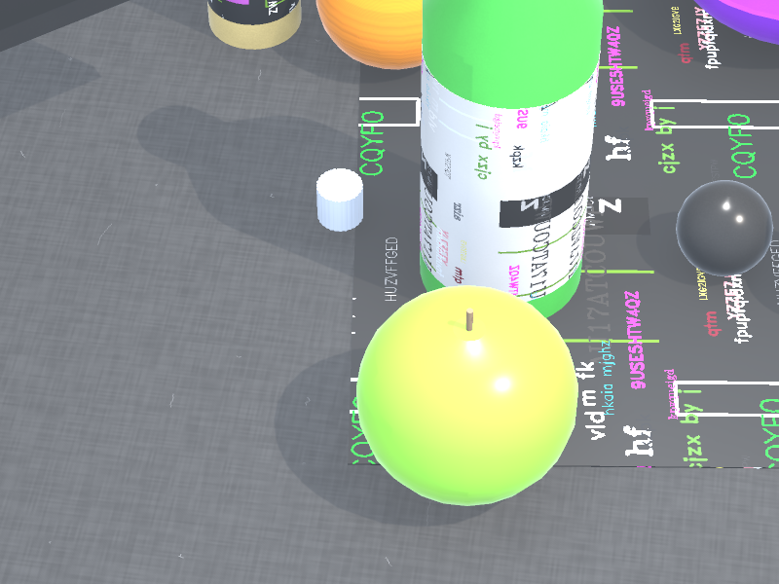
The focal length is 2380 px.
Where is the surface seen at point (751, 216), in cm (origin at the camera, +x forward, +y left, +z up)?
(96.8, -14.7, 3.1)

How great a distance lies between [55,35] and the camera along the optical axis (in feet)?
3.592

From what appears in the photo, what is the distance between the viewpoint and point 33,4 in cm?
90.8

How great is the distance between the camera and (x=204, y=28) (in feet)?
3.601

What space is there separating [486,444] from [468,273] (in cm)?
11.0

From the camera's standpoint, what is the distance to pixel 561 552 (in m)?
0.903

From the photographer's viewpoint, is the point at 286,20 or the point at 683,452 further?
the point at 286,20

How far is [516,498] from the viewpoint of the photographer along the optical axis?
0.920 metres

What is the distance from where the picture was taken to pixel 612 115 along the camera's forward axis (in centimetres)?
105.8

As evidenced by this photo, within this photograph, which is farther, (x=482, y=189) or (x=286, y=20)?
(x=286, y=20)

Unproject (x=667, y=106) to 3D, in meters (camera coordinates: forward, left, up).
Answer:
(1.062, -0.124, 0.083)

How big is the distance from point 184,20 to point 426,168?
210 millimetres

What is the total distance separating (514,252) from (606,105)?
14.6 centimetres

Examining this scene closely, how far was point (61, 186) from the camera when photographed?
3.383ft

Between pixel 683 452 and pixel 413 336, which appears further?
pixel 683 452

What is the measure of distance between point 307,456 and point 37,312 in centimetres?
13.6

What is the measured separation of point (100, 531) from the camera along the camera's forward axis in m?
0.910

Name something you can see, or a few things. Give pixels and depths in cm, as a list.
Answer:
- ball (724, 228): 96.6 cm
